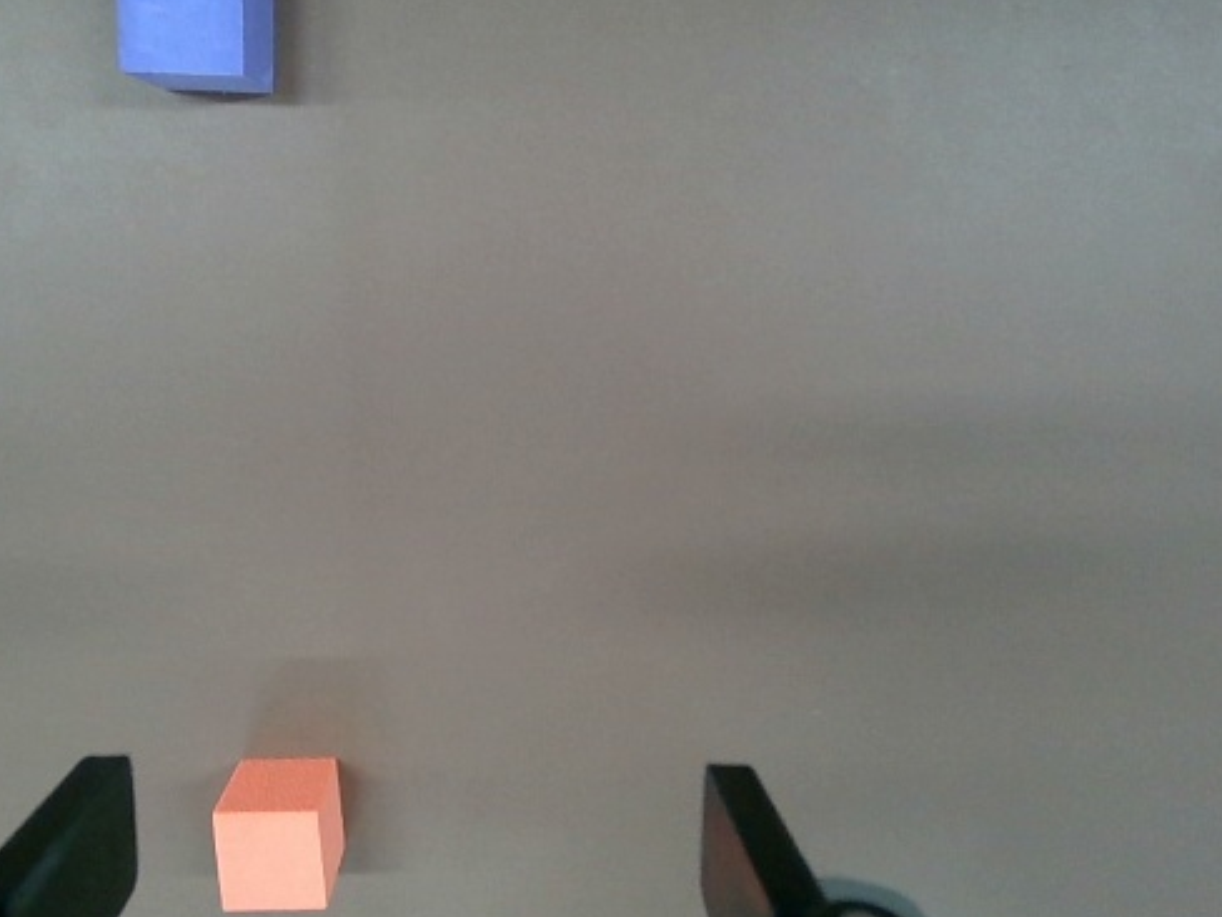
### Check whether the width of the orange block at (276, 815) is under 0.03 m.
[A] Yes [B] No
[B]

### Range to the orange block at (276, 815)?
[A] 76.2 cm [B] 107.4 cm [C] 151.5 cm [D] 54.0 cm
[D]

